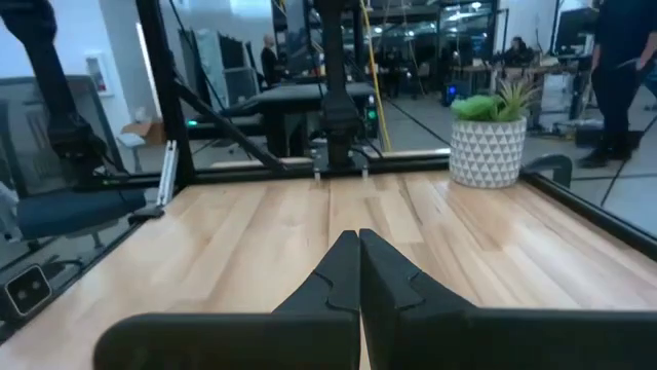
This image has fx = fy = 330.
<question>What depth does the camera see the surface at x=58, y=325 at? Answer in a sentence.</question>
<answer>The range from the camera to the surface at x=58, y=325 is 0.36 meters.</answer>
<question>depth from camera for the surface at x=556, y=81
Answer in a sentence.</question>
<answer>The distance from the camera to the surface at x=556, y=81 is 4.84 meters.</answer>
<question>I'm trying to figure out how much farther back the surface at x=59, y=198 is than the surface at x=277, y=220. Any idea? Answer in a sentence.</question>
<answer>The surface at x=59, y=198 is farther from the camera than the surface at x=277, y=220 by 0.95 meters.</answer>
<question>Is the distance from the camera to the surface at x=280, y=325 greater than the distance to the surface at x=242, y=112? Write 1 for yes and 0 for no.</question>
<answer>0</answer>
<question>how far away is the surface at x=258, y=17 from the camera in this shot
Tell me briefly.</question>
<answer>The surface at x=258, y=17 sits 5.06 meters from the camera.</answer>
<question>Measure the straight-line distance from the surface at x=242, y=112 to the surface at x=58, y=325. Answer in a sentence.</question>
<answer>As the crow flies, the surface at x=242, y=112 to the surface at x=58, y=325 is 1.08 meters.</answer>
